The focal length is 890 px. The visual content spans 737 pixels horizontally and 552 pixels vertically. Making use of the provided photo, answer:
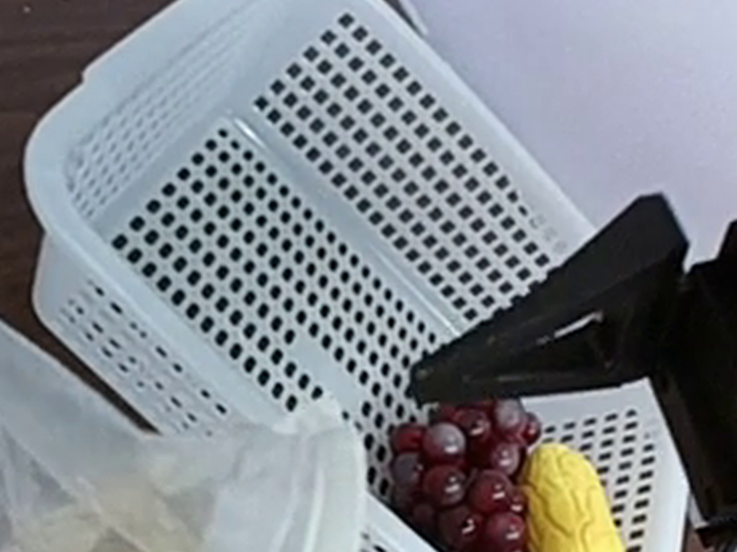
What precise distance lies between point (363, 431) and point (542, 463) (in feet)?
0.31

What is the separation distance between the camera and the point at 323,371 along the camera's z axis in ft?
1.49

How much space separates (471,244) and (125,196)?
8.01 inches

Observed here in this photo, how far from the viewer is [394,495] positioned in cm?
42.7

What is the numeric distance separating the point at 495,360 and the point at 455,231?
11.53 inches

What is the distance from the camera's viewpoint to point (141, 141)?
0.39 meters

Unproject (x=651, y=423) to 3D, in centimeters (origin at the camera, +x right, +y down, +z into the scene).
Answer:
(16.3, 8.5, 49.2)

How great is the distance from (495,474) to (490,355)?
0.670ft

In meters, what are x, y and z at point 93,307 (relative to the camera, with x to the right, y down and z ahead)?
(-0.101, 0.012, 0.316)

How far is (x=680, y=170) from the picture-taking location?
0.66 meters

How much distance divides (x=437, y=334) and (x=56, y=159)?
0.986 ft

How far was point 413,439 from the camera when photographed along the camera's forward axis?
0.43 metres

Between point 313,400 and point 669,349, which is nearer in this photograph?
point 669,349

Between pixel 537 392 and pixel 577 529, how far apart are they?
19.6 centimetres

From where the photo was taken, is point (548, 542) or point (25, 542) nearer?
point (25, 542)

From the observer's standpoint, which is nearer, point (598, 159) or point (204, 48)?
point (204, 48)

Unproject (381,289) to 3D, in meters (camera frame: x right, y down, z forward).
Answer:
(0.008, 0.008, 0.515)

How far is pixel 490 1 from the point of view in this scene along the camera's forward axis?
0.72m

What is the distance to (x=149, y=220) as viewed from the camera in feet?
1.38

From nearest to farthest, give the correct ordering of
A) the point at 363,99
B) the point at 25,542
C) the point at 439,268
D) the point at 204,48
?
the point at 25,542 → the point at 204,48 → the point at 363,99 → the point at 439,268

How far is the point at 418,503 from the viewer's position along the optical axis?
1.362 ft

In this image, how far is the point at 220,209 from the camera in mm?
456

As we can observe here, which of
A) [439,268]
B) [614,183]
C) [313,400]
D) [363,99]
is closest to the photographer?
[313,400]
